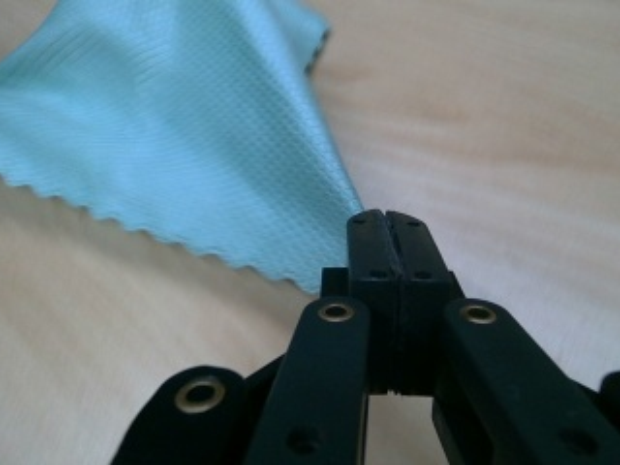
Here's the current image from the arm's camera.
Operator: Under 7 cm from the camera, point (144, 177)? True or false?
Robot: False.
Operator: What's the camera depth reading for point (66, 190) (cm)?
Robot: 18.2 cm.
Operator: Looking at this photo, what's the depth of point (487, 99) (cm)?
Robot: 17.3 cm.
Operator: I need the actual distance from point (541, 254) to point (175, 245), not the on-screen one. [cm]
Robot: 13.3 cm.
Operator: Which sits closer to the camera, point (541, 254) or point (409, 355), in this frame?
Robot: Point (409, 355).
